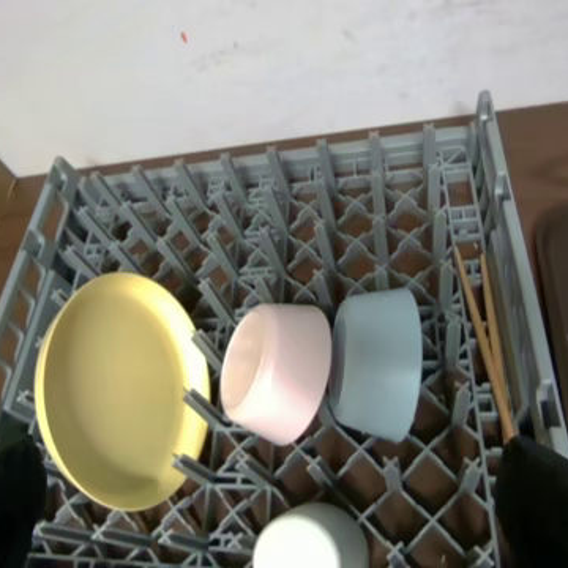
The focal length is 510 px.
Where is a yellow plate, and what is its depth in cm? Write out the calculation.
Position in the image: (120, 357)
Opposite edges: (114, 508), (130, 275)
Span in the image = sqrt((130 - 114)^2 + (508 - 275)^2) = 234 px
True span ≈ 17.9 cm
Distance from the camera = focal length * true span / span in the image = 510 * 17.9 / 234 = 39.0 cm
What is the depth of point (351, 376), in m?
0.36
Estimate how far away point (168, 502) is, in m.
0.44
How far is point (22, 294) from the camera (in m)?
0.54
